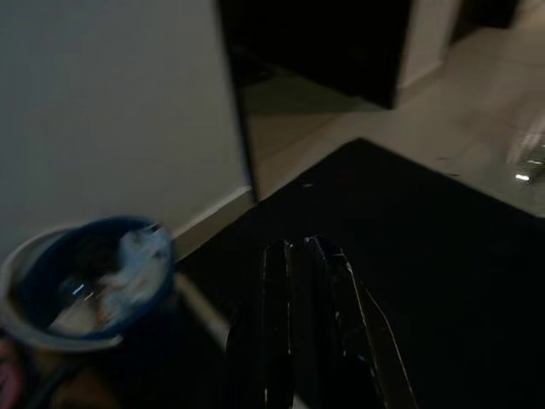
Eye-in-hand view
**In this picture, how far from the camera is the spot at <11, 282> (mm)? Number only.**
649

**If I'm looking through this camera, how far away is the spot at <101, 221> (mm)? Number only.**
773

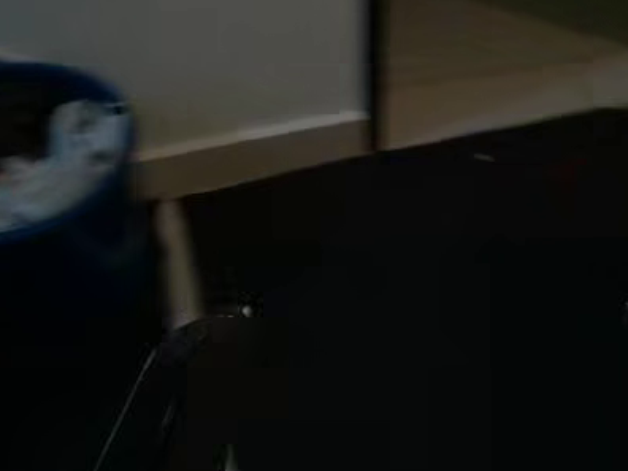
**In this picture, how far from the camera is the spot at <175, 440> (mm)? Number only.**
80

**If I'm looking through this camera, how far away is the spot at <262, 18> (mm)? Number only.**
904

